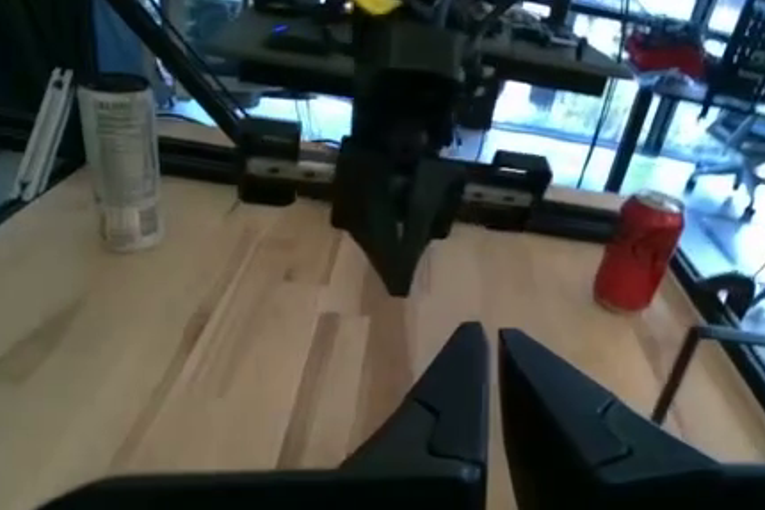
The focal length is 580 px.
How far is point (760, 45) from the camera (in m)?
2.159
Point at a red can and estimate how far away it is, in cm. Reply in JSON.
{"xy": [650, 223], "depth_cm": 56.6}
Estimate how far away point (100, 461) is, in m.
0.354
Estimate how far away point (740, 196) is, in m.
3.623
